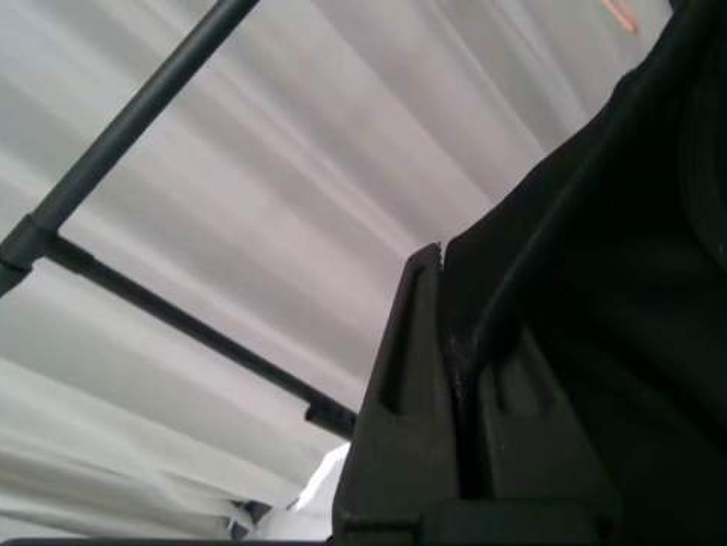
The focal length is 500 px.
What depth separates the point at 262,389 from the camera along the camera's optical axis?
140.5 centimetres

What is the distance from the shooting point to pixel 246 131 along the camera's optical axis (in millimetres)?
1135

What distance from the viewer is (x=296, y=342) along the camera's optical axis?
1.386 metres

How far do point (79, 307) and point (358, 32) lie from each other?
879mm

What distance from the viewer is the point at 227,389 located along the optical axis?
4.611 feet

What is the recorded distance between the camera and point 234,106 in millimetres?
1102

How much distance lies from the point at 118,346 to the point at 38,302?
0.197 metres

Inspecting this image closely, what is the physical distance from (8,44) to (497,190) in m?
1.145

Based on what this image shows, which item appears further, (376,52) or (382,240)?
(382,240)

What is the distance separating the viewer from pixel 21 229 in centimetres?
46.0

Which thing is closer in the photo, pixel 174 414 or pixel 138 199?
pixel 138 199

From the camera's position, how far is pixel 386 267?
141.1 centimetres

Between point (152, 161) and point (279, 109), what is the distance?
0.294m

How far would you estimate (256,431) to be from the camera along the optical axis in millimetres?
1507

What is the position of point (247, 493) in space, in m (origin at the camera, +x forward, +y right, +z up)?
(1.556, -0.354, -0.681)

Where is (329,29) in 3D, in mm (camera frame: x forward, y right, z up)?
(1090, -72, 531)

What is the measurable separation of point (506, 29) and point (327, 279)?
793mm

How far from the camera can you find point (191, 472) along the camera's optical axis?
1444 millimetres

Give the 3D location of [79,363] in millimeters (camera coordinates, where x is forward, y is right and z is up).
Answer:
(1207, -659, -211)

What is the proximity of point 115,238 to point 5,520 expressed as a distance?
0.762 meters

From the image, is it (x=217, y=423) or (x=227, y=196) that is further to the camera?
(x=217, y=423)
